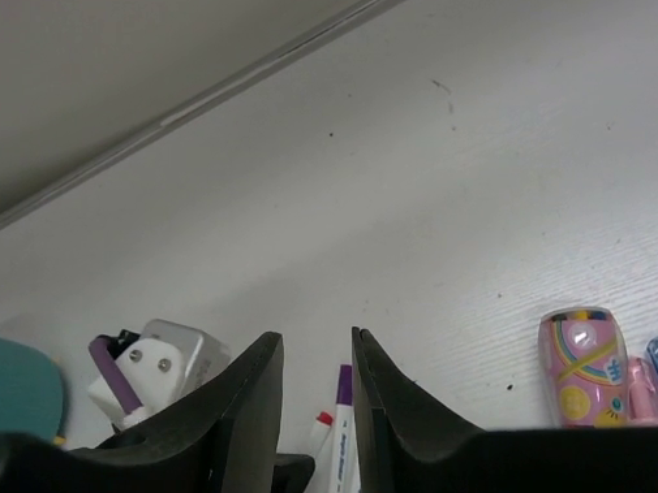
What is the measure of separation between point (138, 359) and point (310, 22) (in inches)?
18.01

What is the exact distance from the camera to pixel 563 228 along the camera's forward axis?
36.6cm

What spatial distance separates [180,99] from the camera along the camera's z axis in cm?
63.0

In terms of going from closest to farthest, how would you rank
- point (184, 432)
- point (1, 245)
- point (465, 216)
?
point (184, 432)
point (465, 216)
point (1, 245)

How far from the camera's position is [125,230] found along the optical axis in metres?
0.56

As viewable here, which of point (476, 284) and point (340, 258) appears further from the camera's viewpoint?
point (340, 258)

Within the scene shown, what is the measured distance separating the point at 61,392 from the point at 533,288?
0.44m

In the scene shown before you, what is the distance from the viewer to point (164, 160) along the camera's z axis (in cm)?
58.4

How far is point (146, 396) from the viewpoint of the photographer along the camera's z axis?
220mm

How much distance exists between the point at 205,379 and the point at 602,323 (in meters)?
0.22

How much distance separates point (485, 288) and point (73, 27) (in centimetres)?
46.0

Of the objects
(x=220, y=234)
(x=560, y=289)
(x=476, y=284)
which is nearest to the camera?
(x=560, y=289)

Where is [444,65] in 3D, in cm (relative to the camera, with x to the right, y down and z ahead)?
(10.4, -16.2, 46.8)

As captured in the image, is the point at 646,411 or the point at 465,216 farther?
the point at 465,216

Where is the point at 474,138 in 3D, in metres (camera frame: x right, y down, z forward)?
(0.120, -0.088, 0.426)

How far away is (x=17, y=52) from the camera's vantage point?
52.4cm

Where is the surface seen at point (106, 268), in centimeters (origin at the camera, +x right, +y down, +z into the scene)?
(-24.0, 2.4, 55.4)

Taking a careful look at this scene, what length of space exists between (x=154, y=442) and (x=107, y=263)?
1.744 feet

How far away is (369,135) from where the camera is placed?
1.554 ft

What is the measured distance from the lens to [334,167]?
1.562ft

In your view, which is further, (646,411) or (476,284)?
(476,284)

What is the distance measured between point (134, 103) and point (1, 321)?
30.1 centimetres

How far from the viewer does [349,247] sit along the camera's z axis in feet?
1.43
